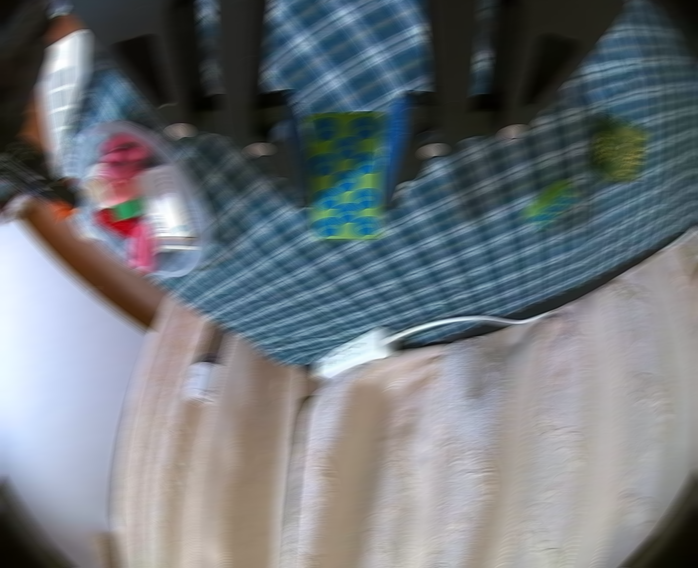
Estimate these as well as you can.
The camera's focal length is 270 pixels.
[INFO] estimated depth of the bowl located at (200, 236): 25.9 centimeters.
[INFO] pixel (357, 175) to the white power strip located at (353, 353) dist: 38.2 centimeters.
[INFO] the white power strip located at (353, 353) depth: 44.7 centimeters.
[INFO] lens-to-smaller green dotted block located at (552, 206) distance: 21.5 centimeters.
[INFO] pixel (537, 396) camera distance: 29.7 centimeters.
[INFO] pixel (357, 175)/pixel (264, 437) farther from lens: Pixel (264, 437).
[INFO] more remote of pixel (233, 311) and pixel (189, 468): Pixel (189, 468).
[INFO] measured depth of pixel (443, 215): 25.8 centimeters.
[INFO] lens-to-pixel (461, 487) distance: 23.0 centimeters.
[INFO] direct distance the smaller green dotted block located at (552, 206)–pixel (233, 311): 47.2 centimeters.
